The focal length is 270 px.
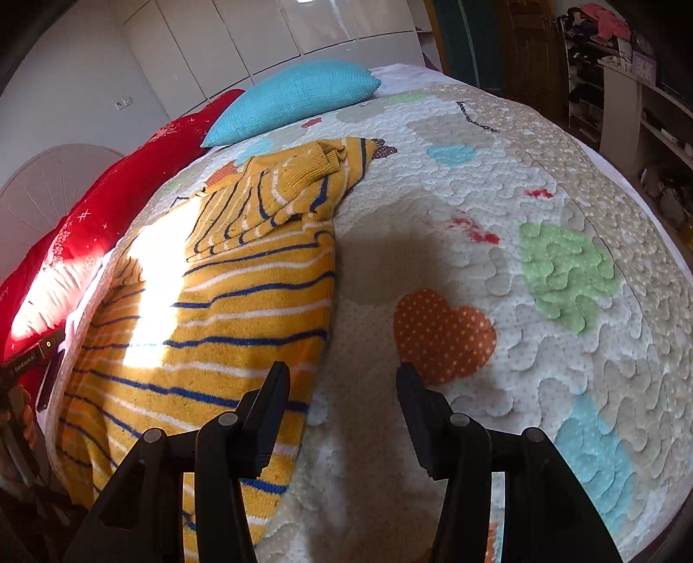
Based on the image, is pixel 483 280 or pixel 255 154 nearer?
pixel 483 280

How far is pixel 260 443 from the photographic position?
6.9cm

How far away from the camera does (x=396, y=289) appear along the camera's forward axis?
160 millimetres

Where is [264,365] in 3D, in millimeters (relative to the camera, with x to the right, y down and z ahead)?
(-46, 40, 149)

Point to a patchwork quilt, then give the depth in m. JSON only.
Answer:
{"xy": [497, 259], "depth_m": 0.148}

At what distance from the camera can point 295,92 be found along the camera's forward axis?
435 millimetres

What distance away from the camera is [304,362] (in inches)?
5.34

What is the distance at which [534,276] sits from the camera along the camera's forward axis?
13.3cm

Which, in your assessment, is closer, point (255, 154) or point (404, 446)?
point (404, 446)

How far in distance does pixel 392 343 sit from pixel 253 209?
0.597 feet

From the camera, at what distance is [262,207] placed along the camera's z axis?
227mm

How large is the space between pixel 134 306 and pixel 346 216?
28.0 centimetres

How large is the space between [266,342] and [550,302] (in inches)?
6.86

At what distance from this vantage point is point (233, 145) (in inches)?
21.24

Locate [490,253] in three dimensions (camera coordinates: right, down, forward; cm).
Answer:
(9.6, -2.9, 15.2)

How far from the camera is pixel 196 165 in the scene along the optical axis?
1.795 ft

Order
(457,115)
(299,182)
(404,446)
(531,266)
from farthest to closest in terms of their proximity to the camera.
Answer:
(457,115), (299,182), (531,266), (404,446)

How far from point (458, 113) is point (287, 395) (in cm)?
40.5
